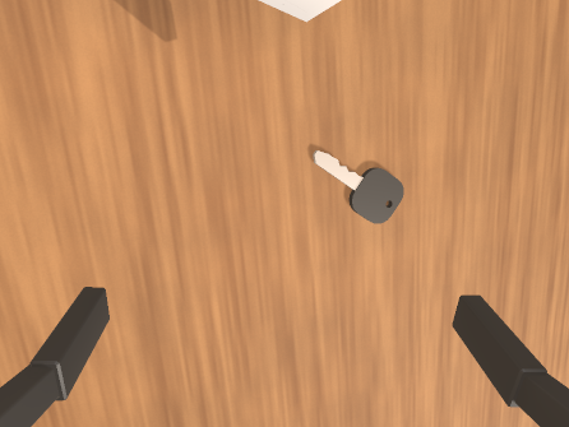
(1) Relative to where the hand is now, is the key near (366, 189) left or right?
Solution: Right
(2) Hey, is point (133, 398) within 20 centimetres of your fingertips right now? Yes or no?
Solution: Yes
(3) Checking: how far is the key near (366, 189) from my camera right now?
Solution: 19.0 centimetres
